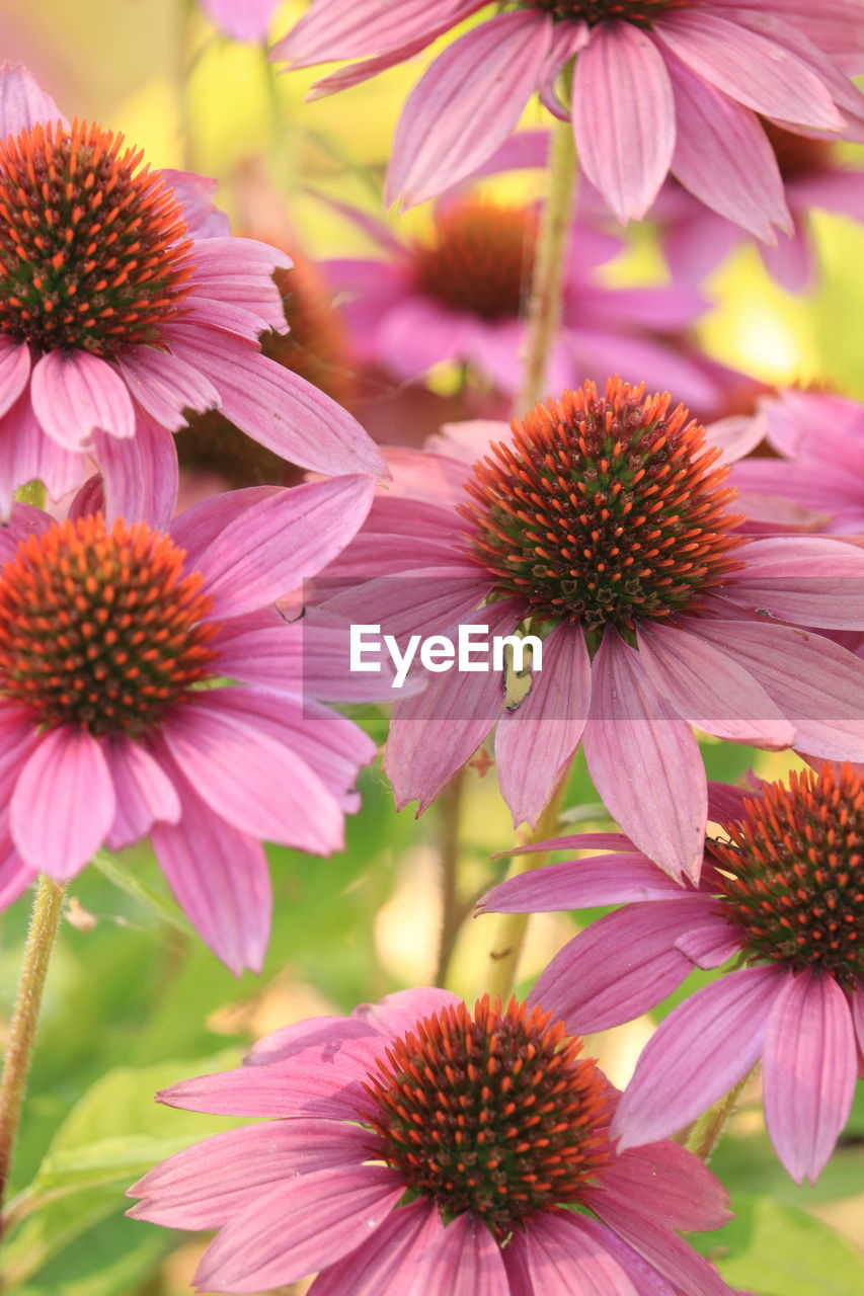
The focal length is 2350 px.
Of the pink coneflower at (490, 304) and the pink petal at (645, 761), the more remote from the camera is the pink coneflower.
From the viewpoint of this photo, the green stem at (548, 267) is thirty-six centimetres away.
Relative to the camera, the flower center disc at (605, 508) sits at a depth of thirty centimetres.
